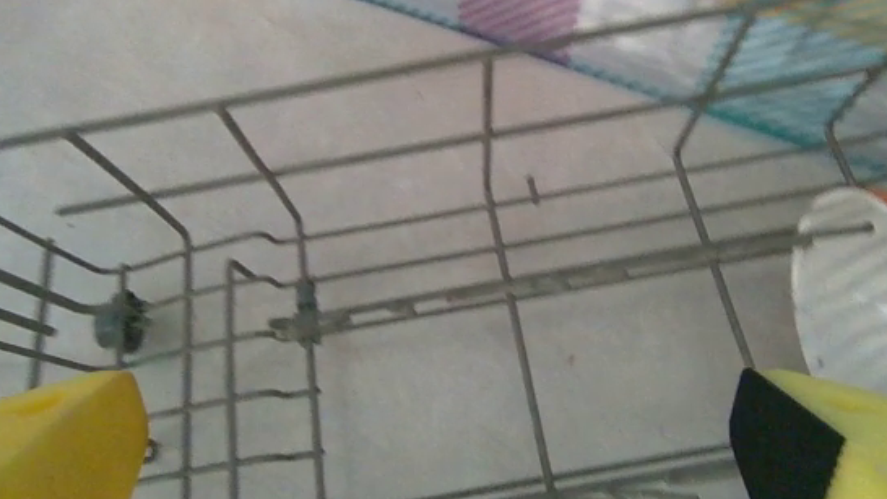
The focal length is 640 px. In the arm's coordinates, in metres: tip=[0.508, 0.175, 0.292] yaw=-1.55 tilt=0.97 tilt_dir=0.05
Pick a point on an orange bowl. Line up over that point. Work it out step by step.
Orange bowl: pixel (879, 260)
Where the gripper would land: (460, 490)
Error right in the image: about 0.188 m
Error up in the image: about 0.084 m
Image right, in the arm's axes = (cos(yaw), sin(yaw)) = (cos(-1.55), sin(-1.55)) = (0.021, -1.000)
Image up, in the arm's axes = (-sin(yaw), cos(yaw)) = (1.000, 0.021)
Move = error right * image right + error up * image up = 0.188 * (0.021, -1.000) + 0.084 * (1.000, 0.021) = (0.088, -0.186) m
Target = tip + move = (0.508, 0.175) + (0.088, -0.186) = (0.596, -0.011) m
Distance to move = sqrt(0.088^2 + (-0.186)^2) = 0.206 m
Already lined up (within 0.02 m)? 0.206 >= 0.02, so no
